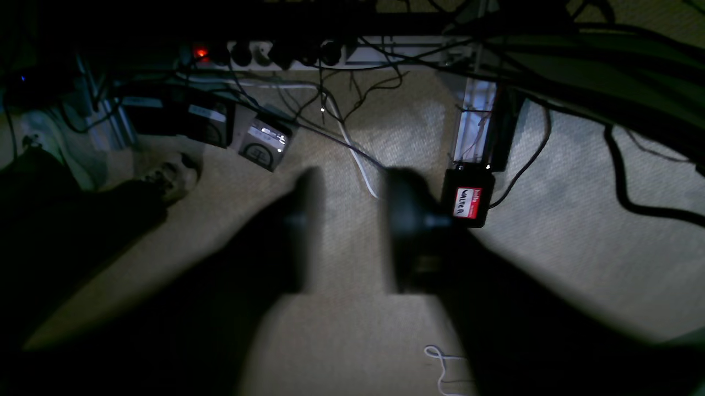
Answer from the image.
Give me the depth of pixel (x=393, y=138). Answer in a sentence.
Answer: Pixel (x=393, y=138) is at a depth of 65.9 centimeters.
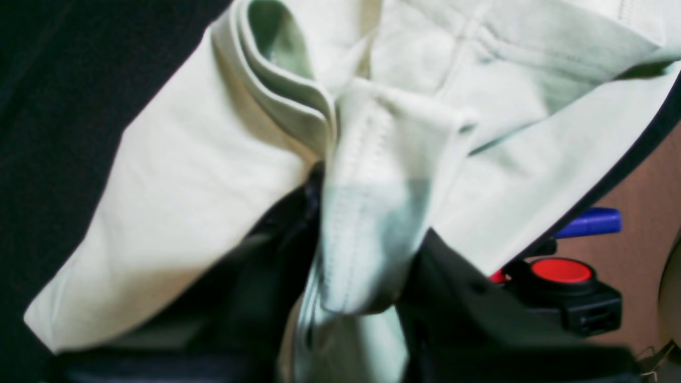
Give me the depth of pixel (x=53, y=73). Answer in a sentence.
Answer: Pixel (x=53, y=73) is at a depth of 12.6 centimeters.
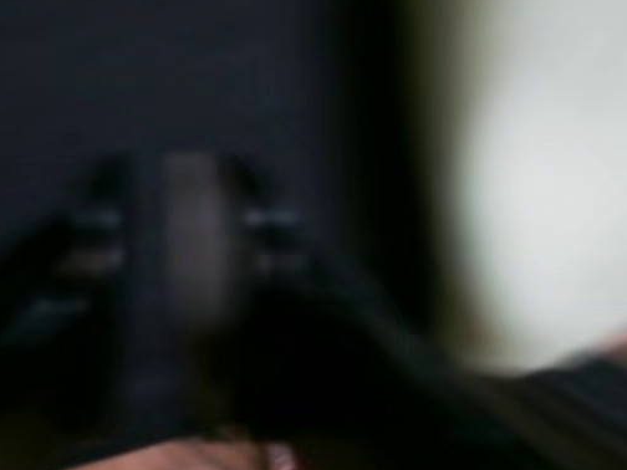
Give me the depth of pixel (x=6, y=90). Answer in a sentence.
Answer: Pixel (x=6, y=90) is at a depth of 14.8 centimeters.
